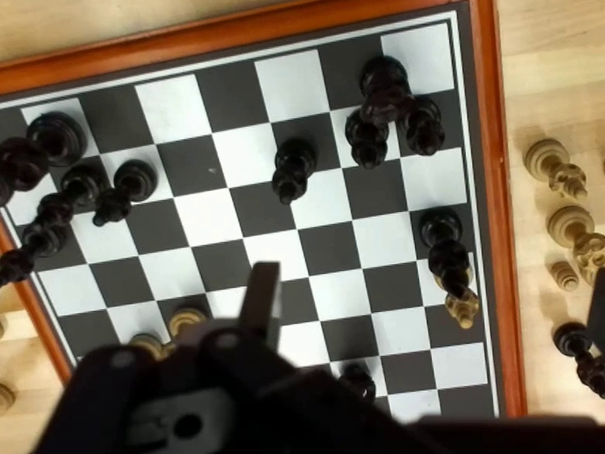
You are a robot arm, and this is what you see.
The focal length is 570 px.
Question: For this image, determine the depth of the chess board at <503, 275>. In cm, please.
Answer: I'd say 40.8 cm.

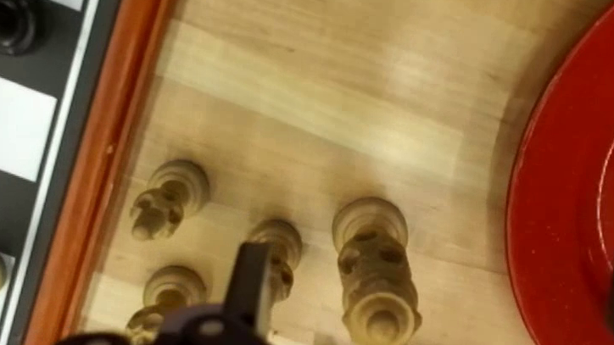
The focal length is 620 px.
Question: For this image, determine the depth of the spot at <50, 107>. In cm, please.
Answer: I'd say 27.4 cm.

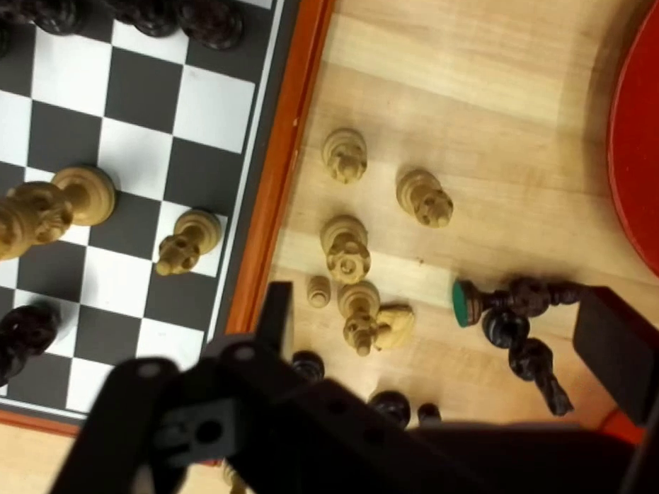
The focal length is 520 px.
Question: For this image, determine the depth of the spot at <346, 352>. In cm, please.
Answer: I'd say 36.2 cm.

